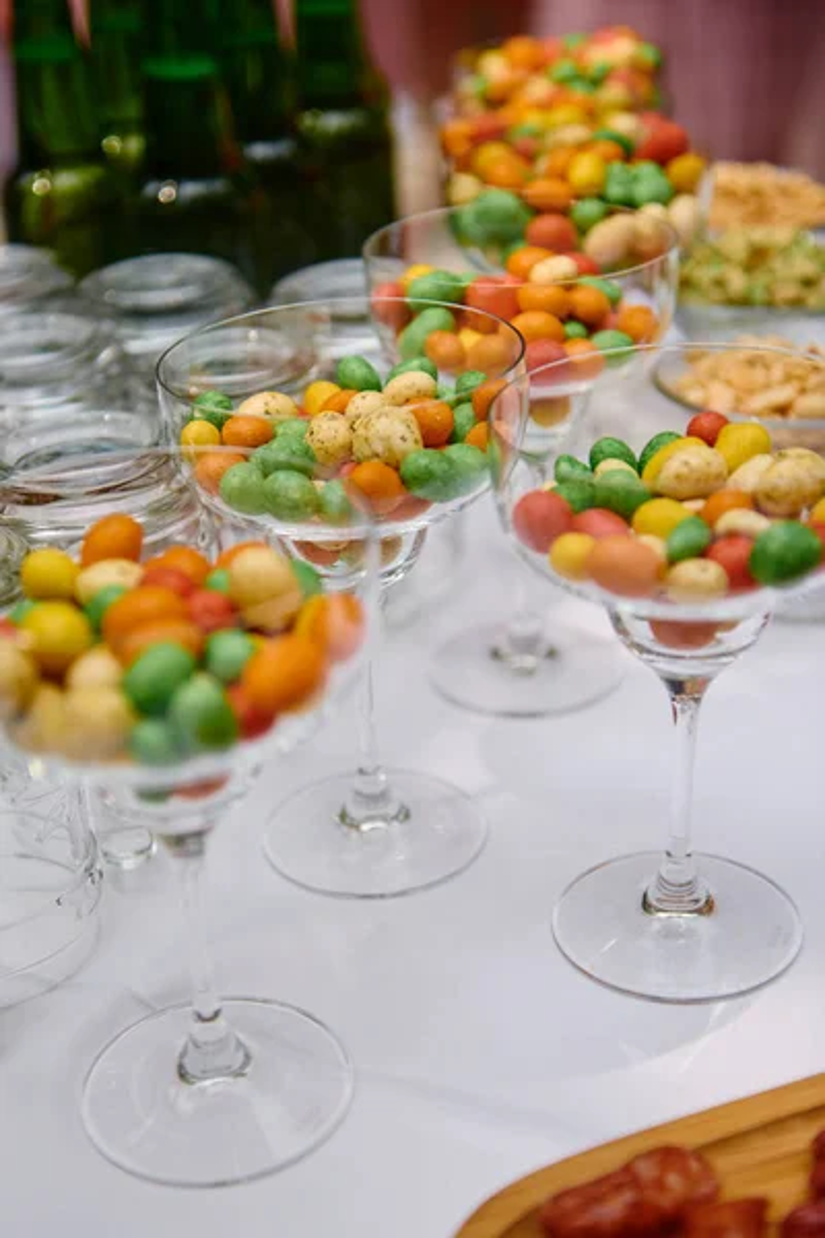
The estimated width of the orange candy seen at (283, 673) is 0.017m.
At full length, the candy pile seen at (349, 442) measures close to 0.083m.
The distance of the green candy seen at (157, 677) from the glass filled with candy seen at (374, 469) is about 0.136m.
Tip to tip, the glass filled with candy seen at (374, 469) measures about 0.179m.
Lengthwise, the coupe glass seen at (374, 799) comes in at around 0.191m.
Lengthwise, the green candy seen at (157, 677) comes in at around 0.018m.
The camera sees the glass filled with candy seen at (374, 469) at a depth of 0.671m.
